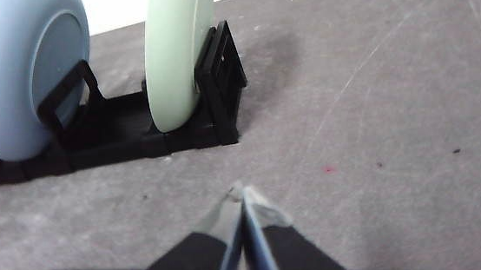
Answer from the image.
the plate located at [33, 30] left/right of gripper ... left
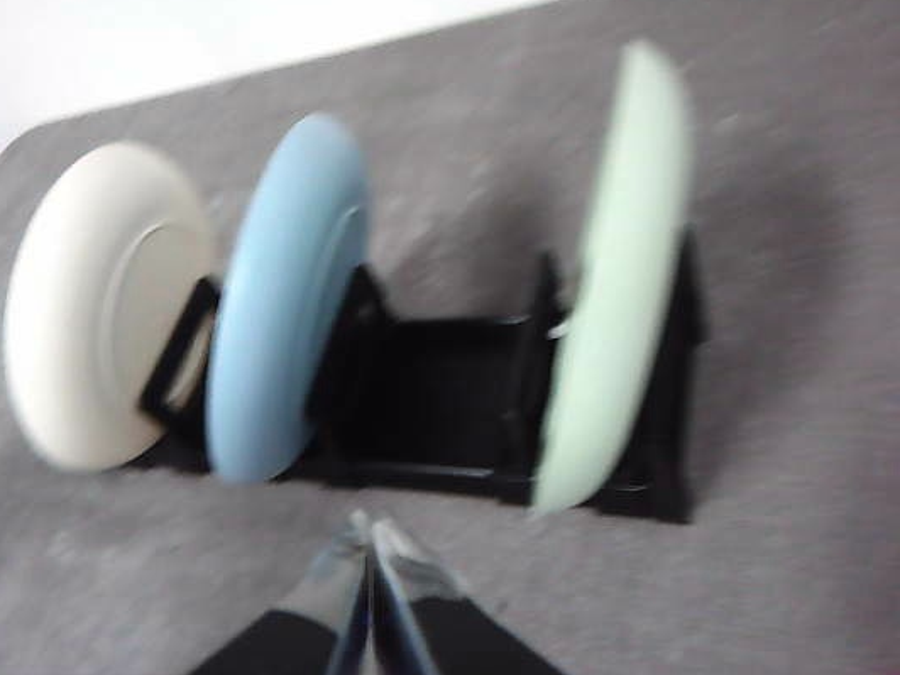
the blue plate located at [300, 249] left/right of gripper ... left
